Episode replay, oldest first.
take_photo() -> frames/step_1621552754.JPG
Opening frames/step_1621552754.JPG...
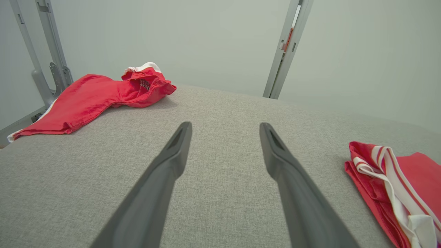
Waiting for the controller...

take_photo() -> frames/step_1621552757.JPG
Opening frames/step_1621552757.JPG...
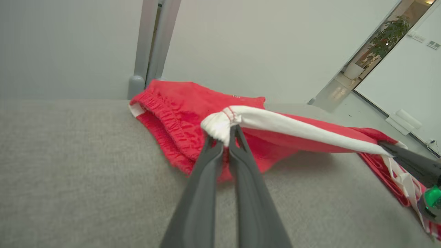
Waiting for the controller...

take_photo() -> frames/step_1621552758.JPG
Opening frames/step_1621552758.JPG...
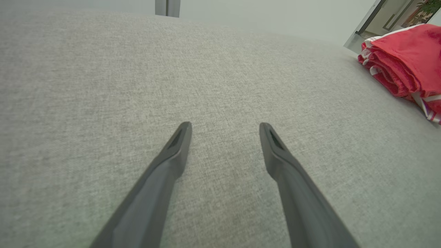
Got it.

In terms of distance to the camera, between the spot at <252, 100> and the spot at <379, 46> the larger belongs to the spot at <379, 46>.
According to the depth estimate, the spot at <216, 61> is 18 centimetres from the camera.
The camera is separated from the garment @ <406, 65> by 27 centimetres.
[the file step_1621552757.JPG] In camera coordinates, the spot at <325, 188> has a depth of 23 centimetres.
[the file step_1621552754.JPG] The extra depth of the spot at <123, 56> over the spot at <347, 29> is 13 centimetres.
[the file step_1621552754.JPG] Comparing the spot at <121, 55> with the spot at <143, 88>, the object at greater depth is the spot at <121, 55>.
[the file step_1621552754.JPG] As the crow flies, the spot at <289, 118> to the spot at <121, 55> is 79 centimetres.
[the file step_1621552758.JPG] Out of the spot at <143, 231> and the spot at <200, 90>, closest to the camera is the spot at <143, 231>.
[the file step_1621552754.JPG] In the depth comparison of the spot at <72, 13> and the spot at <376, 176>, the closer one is the spot at <376, 176>.
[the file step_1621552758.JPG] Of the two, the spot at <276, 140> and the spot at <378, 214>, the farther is the spot at <378, 214>.
